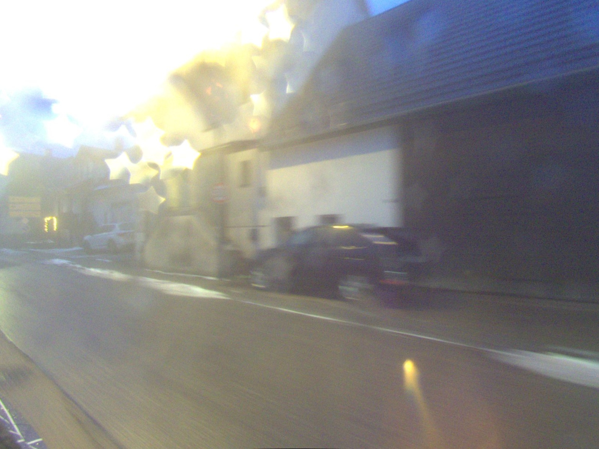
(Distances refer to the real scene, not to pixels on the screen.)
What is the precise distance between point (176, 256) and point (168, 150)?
5146mm

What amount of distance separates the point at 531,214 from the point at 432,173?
2047 millimetres

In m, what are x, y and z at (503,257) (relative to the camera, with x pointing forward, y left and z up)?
(7.28, -3.98, -0.62)

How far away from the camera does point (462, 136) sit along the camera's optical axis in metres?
7.73

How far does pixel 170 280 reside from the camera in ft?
33.6

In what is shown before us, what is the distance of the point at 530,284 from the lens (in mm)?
6930

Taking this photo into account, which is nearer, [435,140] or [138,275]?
[435,140]

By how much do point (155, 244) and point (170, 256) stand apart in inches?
37.5

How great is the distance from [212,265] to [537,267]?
806 cm

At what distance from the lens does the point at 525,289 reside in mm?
7057

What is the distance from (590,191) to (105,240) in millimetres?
21075

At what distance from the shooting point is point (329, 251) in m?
7.08

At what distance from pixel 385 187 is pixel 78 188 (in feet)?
91.5

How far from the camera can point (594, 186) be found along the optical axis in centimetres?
638

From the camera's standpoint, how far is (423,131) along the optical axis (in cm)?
829

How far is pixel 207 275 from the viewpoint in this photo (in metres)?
10.8

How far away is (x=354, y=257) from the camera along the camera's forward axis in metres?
6.78

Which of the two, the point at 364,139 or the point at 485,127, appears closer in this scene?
the point at 485,127

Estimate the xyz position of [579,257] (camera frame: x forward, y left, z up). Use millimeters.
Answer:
(6515, -4882, -553)

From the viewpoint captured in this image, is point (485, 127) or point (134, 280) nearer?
point (485, 127)

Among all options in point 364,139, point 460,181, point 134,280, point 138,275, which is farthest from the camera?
point 138,275

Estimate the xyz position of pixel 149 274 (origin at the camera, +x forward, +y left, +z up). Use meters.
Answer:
(11.69, 4.68, -1.50)

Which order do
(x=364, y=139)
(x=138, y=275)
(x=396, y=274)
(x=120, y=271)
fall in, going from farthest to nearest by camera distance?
(x=120, y=271) > (x=138, y=275) > (x=364, y=139) > (x=396, y=274)
